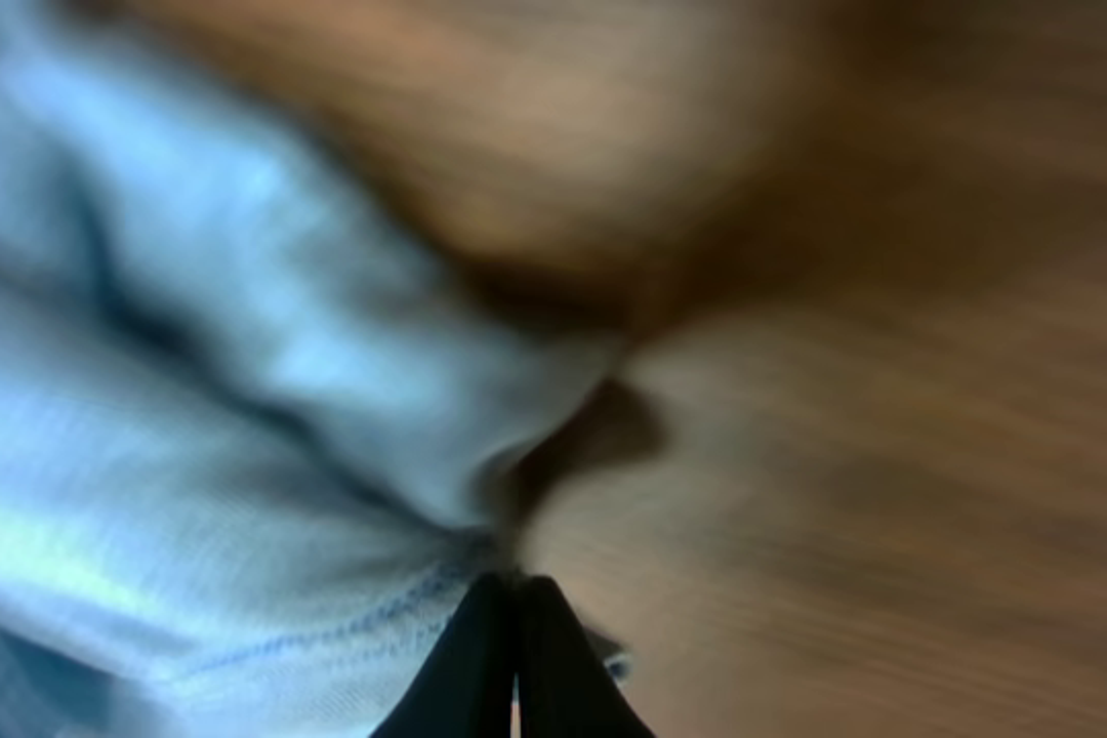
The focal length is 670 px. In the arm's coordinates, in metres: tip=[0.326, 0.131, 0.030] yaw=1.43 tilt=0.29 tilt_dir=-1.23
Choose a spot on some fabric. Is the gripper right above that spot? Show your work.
Fabric: at (206, 408)
Where the gripper would land: (563, 449)
Gap right in the picture ≈ -0.064 m
Gap up in the picture ≈ 0.008 m
Picture right, in the arm's axes = (cos(yaw), sin(yaw)) = (cos(1.43), sin(1.43)) = (0.140, 0.990)
Picture up, in the arm's axes = (-sin(yaw), cos(yaw)) = (-0.990, 0.140)
Move = gap right · picture right + gap up · picture up = -0.064 · (0.140, 0.990) + 0.008 · (-0.990, 0.140) = (-0.017, -0.062) m
New position = tip + move = (0.326, 0.131) + (-0.017, -0.062) = (0.309, 0.069) m
Distance to move = √((-0.017)² + (-0.062)²) = 0.064 m
Lined up (within 0.02 m)? 0.064 ≥ 0.02, so no
